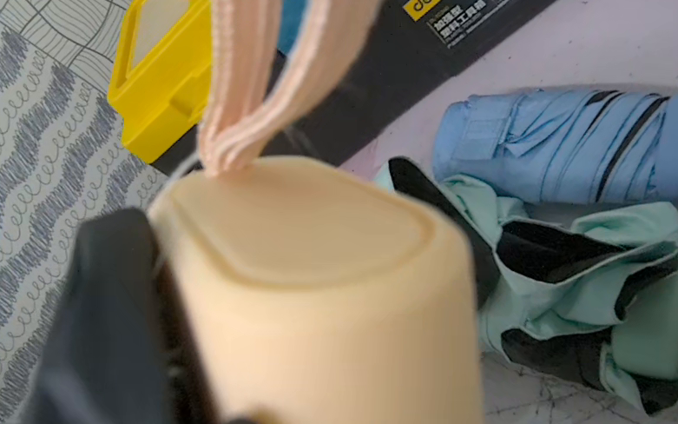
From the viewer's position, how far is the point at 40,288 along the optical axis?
0.62 m

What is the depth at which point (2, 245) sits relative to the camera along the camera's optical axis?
0.59m

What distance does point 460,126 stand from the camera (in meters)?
0.37

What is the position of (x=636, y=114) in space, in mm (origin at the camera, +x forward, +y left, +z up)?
(311, -154, 48)

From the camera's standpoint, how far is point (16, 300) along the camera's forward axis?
60.6 cm

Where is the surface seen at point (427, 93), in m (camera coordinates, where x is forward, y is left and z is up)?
(0.464, -0.069, 0.089)

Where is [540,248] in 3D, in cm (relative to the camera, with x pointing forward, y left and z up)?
(25.6, -8.5, -1.4)

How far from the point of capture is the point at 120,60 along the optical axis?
452 millimetres

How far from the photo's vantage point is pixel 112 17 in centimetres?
63.8

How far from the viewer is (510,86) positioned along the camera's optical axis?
41.7 centimetres

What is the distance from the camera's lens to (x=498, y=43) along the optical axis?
1.442 feet

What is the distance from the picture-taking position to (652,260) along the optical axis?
22.9 cm
